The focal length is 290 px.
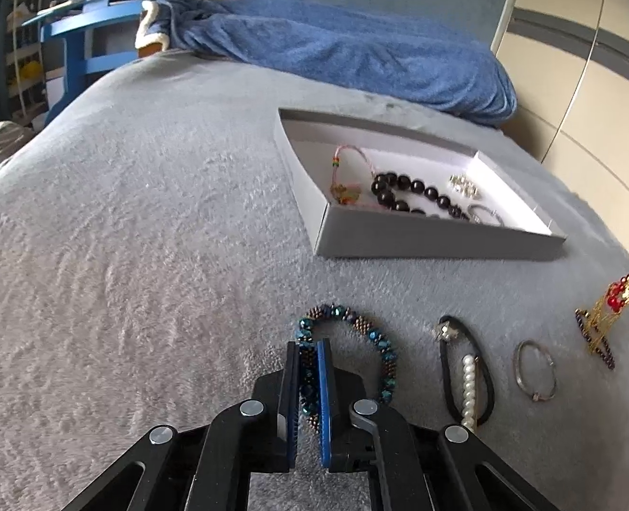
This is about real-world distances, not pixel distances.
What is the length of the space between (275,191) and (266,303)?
0.107 m

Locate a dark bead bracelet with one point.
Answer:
(410, 193)

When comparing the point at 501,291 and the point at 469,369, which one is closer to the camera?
the point at 469,369

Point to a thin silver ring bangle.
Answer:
[535, 370]

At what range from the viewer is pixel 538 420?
114 mm

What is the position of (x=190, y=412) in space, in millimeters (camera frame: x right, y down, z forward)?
(-48, 59, 94)

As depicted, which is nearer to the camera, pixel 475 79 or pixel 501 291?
pixel 501 291

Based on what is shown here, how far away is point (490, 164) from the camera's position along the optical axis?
1.138 ft

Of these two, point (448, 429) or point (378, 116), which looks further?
point (378, 116)

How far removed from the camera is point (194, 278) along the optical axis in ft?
0.472

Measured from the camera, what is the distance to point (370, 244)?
0.172 metres

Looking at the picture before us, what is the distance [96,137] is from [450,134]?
0.649 m

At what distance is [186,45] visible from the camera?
0.685 meters

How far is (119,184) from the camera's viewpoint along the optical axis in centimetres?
18.7

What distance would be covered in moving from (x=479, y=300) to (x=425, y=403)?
0.095 metres

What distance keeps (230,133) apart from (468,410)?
32.2 cm

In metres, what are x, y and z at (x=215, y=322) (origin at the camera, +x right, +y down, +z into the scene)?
(-0.046, 0.030, 0.128)

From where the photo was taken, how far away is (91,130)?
243 mm

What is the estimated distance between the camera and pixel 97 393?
8.5 cm
